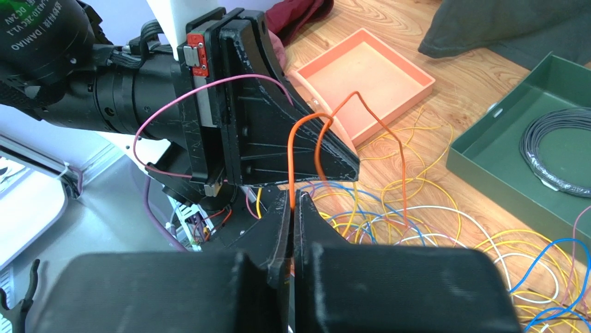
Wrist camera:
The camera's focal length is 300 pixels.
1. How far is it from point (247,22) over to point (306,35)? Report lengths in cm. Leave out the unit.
52.5
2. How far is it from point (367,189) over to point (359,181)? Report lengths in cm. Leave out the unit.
1.8
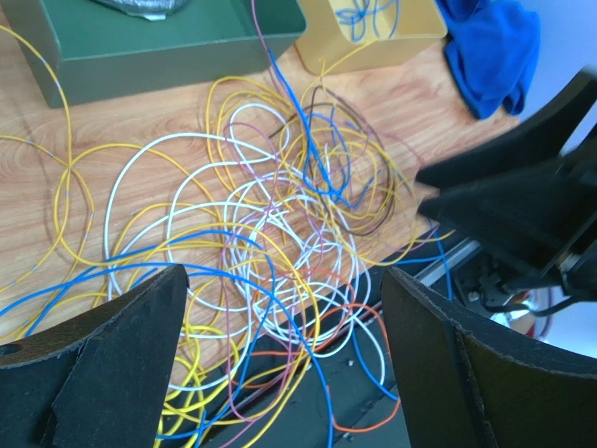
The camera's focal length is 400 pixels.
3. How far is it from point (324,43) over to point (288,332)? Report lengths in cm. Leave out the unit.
25.6
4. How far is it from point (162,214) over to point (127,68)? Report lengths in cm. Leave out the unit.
9.6
